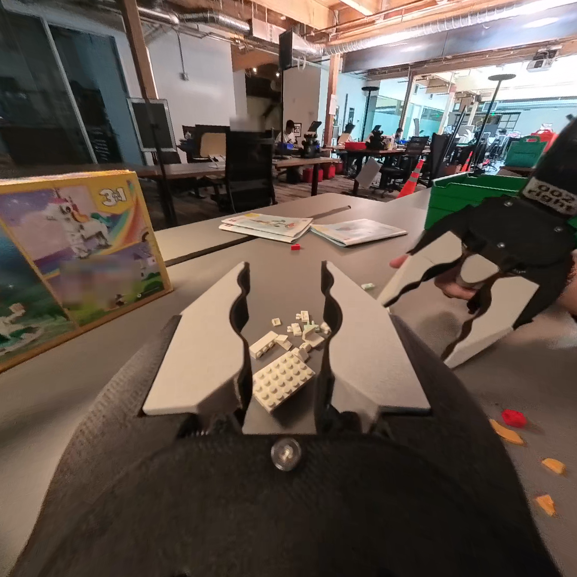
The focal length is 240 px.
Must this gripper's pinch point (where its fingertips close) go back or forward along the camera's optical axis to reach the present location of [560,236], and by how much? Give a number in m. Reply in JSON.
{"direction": "forward", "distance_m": 0.038}

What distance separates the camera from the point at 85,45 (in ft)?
13.610

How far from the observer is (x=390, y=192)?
481.1 centimetres

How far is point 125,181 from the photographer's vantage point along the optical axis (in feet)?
0.774

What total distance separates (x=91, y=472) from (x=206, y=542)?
0.030 metres

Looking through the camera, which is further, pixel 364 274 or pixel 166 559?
pixel 364 274

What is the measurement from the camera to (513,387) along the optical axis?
0.205 metres

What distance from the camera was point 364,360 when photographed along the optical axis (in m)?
0.075

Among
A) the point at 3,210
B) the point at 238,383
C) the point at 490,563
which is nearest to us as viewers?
the point at 490,563

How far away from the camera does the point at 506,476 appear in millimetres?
51

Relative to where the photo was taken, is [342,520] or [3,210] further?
[3,210]

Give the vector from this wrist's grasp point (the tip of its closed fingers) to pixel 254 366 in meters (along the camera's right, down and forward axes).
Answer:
(-0.031, 0.086, 0.067)

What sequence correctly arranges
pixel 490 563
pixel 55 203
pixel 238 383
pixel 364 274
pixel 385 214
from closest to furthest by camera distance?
pixel 490 563 < pixel 238 383 < pixel 55 203 < pixel 364 274 < pixel 385 214

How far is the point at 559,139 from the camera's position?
0.479 feet

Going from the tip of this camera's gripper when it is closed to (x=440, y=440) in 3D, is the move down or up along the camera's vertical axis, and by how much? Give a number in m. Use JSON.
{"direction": "down", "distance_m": 0.050}

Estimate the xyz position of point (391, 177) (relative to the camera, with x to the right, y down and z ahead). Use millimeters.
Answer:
(1944, -2097, 4584)

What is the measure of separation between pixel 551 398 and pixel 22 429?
39.9cm

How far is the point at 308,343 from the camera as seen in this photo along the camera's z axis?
23.9 cm

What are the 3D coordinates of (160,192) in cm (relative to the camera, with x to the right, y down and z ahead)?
(-119.5, -89.5, 226.3)

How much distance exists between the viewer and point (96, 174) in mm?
224

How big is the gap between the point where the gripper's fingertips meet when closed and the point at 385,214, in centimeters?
59.1

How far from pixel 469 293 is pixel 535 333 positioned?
101mm

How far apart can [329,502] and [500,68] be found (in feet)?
25.810

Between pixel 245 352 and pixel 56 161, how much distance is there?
3.239m

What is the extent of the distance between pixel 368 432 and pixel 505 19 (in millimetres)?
7061

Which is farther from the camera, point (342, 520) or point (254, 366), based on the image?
point (254, 366)

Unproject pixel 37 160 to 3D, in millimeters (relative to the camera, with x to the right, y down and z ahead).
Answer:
(-2223, -1131, 2146)
